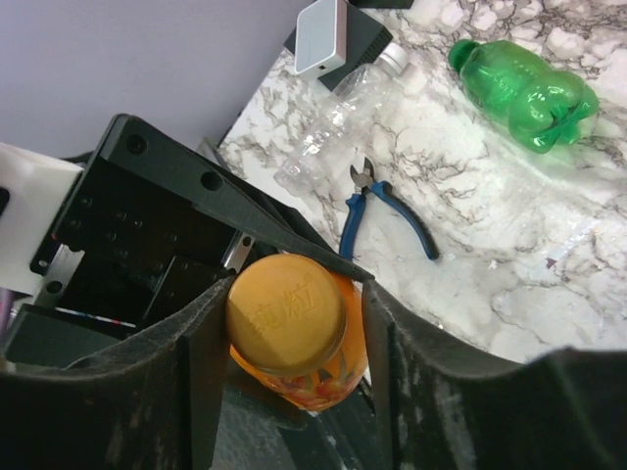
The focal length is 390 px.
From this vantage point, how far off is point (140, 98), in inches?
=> 24.3
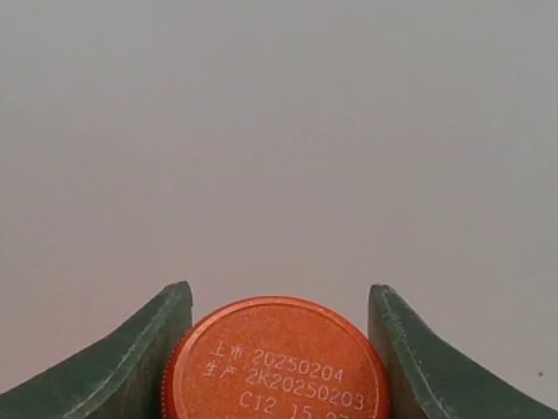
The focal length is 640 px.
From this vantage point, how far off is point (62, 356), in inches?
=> 16.2
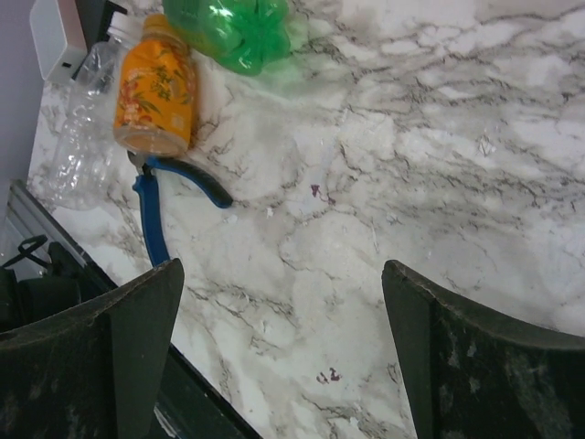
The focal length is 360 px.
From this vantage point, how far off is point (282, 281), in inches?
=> 11.2
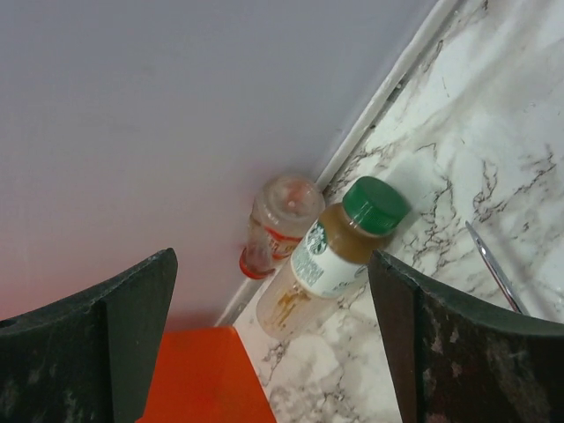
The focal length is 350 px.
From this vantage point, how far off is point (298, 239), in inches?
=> 11.3
